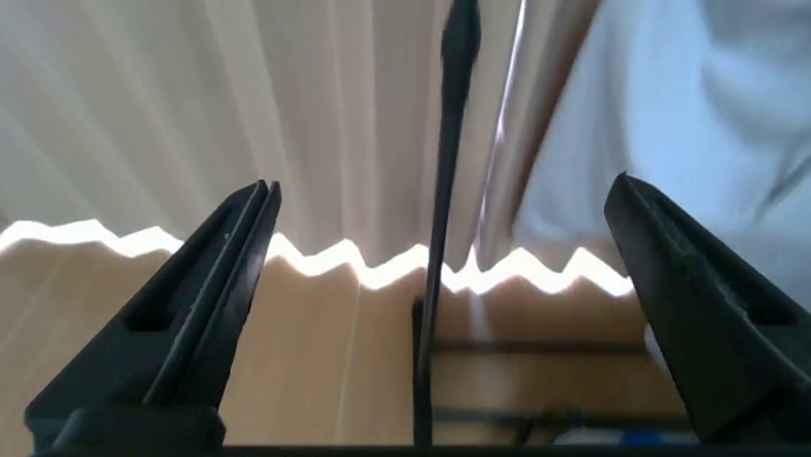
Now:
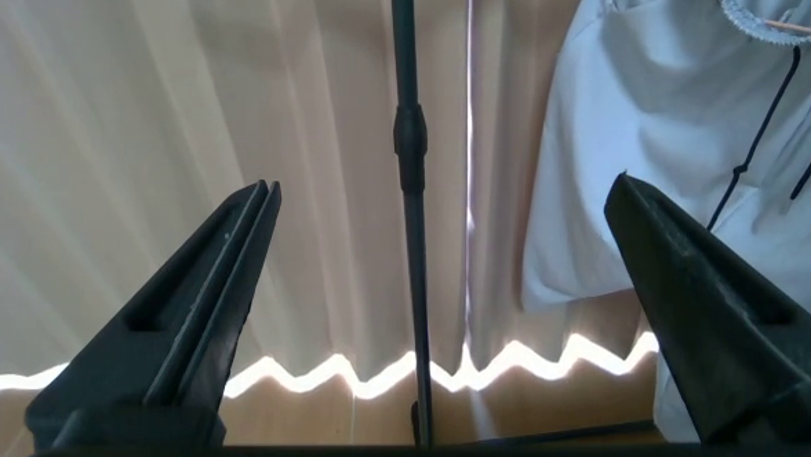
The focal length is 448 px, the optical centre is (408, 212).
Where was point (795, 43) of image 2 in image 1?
out of view
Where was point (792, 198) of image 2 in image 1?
out of view
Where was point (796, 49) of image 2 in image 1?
out of view
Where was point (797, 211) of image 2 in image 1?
out of view
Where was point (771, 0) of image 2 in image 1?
out of view
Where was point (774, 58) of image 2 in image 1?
out of view
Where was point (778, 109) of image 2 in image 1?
out of view
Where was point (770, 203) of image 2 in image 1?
out of view
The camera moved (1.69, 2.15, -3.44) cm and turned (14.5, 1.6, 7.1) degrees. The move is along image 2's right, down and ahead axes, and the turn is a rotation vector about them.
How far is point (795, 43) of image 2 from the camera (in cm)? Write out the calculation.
Same point in image 1: out of view, so can't triangulate
Depth by eye ~ 35.9 cm
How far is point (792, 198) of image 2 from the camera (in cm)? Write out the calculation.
Same point in image 1: out of view, so can't triangulate
Depth by eye ~ 40.9 cm
